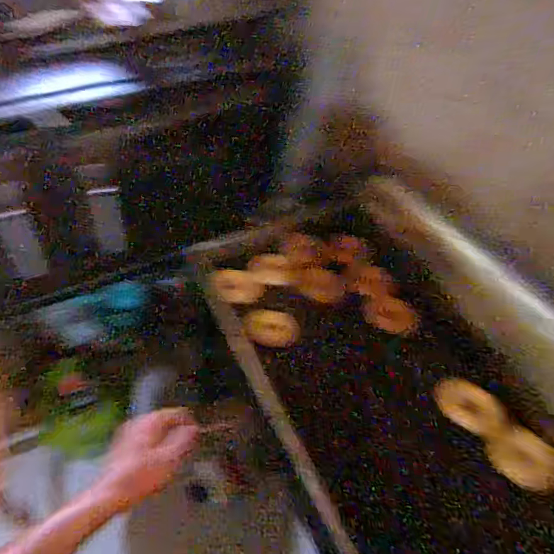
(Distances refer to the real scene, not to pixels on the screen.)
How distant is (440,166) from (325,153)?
238 millimetres

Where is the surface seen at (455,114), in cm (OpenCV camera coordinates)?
(28.3, -26.3, 74.4)

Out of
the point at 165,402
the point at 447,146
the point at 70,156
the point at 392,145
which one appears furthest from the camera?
the point at 165,402

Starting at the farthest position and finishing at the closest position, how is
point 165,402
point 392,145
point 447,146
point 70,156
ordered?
point 165,402
point 70,156
point 392,145
point 447,146

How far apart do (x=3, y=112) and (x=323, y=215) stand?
0.68m

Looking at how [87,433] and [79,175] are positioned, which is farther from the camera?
[87,433]

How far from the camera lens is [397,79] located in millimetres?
857

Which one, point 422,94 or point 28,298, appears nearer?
point 422,94

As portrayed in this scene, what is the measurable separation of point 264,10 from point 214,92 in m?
0.21

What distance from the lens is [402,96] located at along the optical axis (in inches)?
32.91

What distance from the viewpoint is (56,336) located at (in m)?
1.01

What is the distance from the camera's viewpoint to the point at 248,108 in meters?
0.97

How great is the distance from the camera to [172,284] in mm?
1018

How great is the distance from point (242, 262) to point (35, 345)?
514mm

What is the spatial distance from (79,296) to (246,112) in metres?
0.56

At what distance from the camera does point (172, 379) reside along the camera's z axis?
1017mm

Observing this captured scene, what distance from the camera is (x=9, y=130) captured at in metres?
0.86

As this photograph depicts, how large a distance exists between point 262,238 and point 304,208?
0.11 m

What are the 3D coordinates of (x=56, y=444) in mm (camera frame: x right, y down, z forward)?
(-521, 391, 1072)

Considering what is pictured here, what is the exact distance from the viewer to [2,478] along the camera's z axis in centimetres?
103.1

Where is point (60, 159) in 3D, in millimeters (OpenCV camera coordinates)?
(-462, -252, 916)

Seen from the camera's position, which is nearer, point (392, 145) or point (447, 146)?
point (447, 146)

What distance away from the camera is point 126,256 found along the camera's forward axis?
1.01 m
